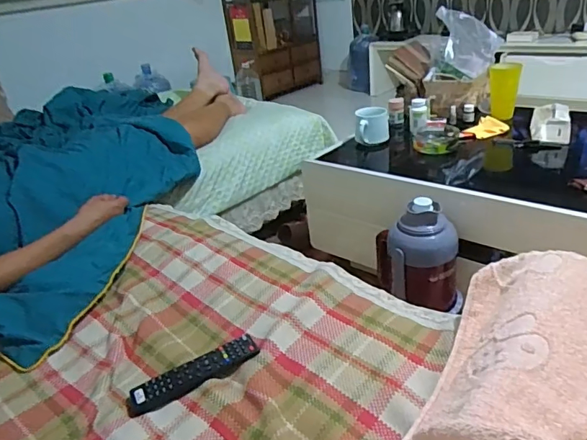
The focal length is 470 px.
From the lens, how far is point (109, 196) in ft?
3.42

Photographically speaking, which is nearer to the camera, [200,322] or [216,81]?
[200,322]

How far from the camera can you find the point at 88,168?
1125 mm

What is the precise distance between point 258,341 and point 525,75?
247.1 centimetres

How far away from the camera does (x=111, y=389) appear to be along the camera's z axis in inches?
25.45

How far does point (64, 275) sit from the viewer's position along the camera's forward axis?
809 mm

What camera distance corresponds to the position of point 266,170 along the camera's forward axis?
1.56 meters

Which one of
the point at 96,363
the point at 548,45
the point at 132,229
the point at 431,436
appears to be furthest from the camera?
the point at 548,45

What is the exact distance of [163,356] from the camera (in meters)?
0.68

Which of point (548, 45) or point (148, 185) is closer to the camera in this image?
point (148, 185)

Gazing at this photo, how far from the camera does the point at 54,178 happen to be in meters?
1.05

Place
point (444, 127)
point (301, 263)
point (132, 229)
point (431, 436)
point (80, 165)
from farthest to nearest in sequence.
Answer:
point (444, 127)
point (80, 165)
point (132, 229)
point (301, 263)
point (431, 436)

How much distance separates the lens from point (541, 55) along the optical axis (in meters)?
2.44

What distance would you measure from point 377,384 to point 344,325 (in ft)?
0.36

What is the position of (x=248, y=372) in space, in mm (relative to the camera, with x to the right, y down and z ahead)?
(-60, 203, 627)

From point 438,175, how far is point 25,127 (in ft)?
4.56

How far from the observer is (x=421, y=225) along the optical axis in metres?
1.02

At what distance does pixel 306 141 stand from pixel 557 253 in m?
1.17

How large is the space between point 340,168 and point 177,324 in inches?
30.78

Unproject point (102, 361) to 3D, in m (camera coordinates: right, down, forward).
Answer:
(-0.277, 0.206, 0.689)

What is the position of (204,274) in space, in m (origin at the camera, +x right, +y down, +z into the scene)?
(-0.158, 0.097, 0.840)

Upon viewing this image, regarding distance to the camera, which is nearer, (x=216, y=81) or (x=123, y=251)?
(x=123, y=251)

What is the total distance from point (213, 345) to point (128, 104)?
50.12 inches
